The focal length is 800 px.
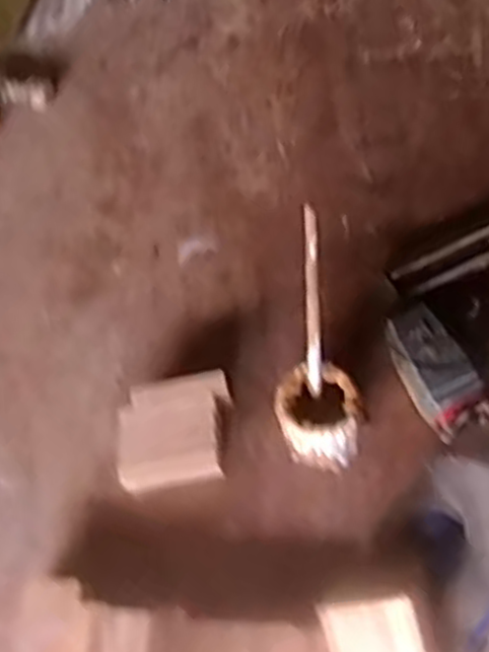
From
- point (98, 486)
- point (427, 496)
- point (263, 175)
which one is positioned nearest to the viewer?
point (427, 496)

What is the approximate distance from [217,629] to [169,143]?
475 mm

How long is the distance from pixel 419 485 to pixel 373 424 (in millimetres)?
281

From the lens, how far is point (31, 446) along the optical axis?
723 mm

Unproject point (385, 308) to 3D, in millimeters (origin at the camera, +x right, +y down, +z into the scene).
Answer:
(126, -16, 711)

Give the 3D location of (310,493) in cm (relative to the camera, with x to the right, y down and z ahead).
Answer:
(5.7, 14.2, 68.1)

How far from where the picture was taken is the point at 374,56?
0.839 m

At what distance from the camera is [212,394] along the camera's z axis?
2.228ft

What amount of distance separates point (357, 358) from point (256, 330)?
9.9 cm

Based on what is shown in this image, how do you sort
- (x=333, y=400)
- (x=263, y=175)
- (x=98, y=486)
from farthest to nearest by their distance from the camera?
(x=263, y=175) → (x=98, y=486) → (x=333, y=400)

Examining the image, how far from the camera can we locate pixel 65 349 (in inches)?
29.77

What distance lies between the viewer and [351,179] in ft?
2.581

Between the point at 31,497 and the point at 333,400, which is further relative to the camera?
the point at 31,497

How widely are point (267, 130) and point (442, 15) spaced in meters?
0.234

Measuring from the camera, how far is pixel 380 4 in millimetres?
861

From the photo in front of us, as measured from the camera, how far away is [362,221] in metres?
0.767

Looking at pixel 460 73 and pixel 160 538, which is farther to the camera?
pixel 460 73

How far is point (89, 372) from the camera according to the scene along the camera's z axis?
746mm

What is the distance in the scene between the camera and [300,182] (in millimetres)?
795

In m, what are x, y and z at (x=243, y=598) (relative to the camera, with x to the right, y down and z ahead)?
(0.000, 0.220, 0.650)

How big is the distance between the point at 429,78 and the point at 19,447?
54.6 centimetres

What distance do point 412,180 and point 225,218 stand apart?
0.188 m

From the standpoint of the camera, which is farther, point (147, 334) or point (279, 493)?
point (147, 334)
